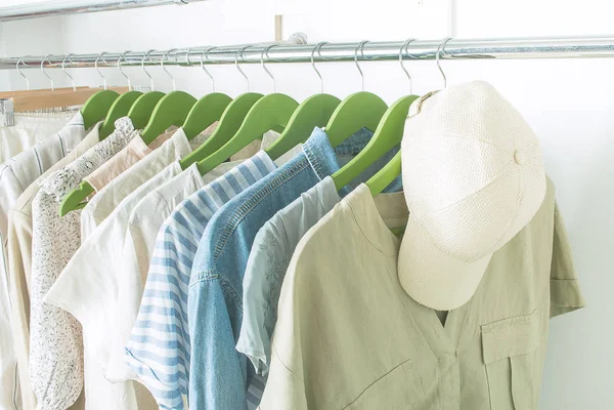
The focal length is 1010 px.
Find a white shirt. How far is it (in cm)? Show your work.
Location: (143, 253)
Edges: (108, 376), (192, 165)
Apparent size = sqrt((192 - 108)**2 + (376 - 165)**2) = 227 px
True size ~ 31.3 cm
Depth = focal length * true size / apparent size = 1010 * 31.3 / 227 = 139.3 cm
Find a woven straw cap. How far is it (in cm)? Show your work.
Location: (464, 190)
Edges: (437, 309), (486, 83)
Apparent size = sqrt((486 - 437)**2 + (309 - 83)**2) = 231 px
True size ~ 27.8 cm
Depth = focal length * true size / apparent size = 1010 * 27.8 / 231 = 121.5 cm
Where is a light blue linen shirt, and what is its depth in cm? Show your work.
Location: (275, 269)
Edges: (243, 353), (326, 176)
Apparent size = sqrt((326 - 243)**2 + (353 - 176)**2) = 195 px
True size ~ 23.8 cm
Depth = focal length * true size / apparent size = 1010 * 23.8 / 195 = 123.3 cm
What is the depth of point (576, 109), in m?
1.556
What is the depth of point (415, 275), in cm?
126.3
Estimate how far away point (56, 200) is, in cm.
151.2
